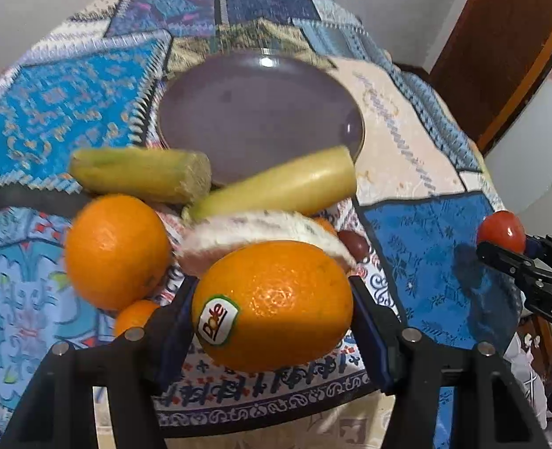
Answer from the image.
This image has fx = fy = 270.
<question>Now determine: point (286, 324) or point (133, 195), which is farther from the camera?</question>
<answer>Point (133, 195)</answer>
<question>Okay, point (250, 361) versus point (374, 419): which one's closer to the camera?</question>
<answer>Point (250, 361)</answer>
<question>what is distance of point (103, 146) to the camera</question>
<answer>19.7 cm</answer>
